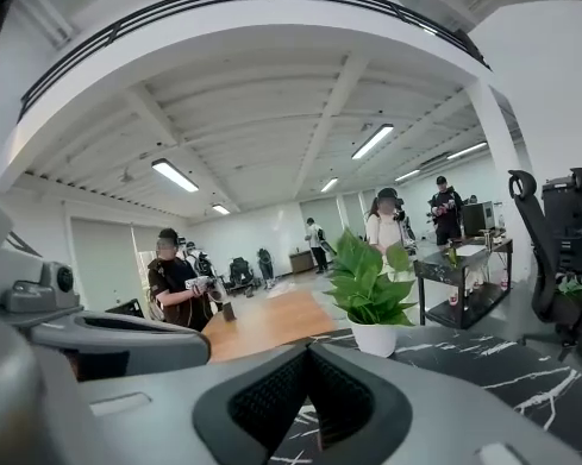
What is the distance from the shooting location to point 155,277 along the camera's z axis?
1.234 metres

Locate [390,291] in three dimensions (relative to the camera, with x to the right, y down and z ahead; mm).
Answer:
(183, 107, 287)

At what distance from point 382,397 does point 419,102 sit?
348.3 centimetres

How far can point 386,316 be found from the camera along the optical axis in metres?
0.288

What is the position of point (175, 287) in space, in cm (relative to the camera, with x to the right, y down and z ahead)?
(-94.7, 41.6, 130.7)

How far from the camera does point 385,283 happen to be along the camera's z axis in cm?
30.6

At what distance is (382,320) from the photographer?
0.948ft

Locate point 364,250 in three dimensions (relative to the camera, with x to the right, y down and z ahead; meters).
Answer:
(0.167, 0.038, 0.385)

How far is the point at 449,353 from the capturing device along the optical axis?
0.218 meters

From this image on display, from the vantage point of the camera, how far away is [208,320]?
1.521m

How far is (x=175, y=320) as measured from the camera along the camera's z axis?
129.1cm

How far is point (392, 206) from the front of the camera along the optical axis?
160.1cm

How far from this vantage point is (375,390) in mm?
55
